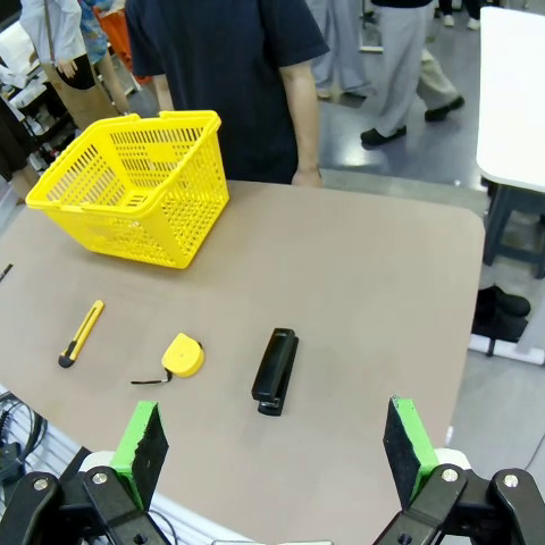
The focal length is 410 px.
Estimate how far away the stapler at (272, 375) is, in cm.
55.7
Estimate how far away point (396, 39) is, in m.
1.607
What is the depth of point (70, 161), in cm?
76.9
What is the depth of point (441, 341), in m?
0.537
